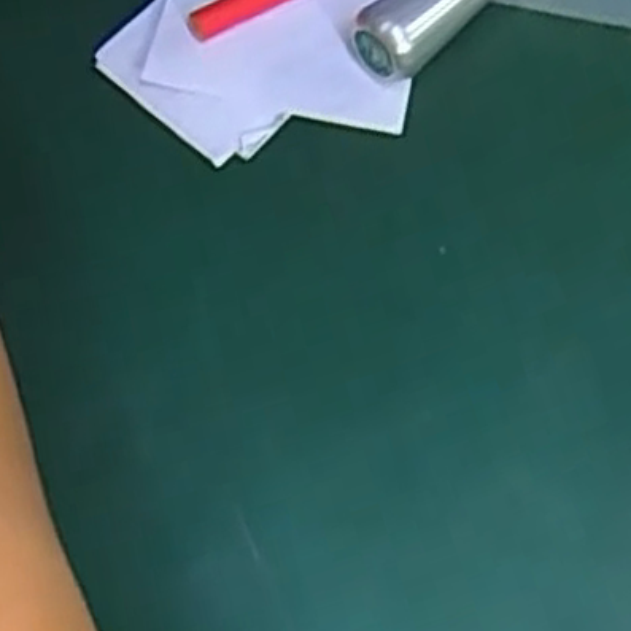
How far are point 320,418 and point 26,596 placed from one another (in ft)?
0.317

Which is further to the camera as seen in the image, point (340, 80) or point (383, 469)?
point (340, 80)

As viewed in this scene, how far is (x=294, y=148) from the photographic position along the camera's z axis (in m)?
0.300

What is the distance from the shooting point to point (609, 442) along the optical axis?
10.36 inches

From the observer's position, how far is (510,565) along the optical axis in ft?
0.834

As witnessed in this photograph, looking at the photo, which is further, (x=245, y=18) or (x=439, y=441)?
(x=245, y=18)

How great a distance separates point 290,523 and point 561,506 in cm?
6.0

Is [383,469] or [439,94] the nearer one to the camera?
[383,469]

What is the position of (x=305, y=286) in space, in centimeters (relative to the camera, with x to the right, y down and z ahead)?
(-0.3, -0.8, 28.4)

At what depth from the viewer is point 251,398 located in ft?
0.897

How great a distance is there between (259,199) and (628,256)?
0.309 feet

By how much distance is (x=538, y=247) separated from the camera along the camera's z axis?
11.23 inches

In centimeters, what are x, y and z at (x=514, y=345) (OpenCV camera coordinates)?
(4.7, 0.6, 27.5)

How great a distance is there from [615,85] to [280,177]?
0.095 metres

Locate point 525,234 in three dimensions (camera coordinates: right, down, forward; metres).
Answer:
(0.053, -0.021, 0.287)

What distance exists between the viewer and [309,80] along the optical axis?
30.1 centimetres

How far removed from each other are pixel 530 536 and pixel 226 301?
90 millimetres

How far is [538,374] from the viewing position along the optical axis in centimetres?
27.1

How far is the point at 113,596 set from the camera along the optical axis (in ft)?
0.823

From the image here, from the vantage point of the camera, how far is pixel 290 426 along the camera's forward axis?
0.270m

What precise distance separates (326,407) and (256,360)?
2.1 cm
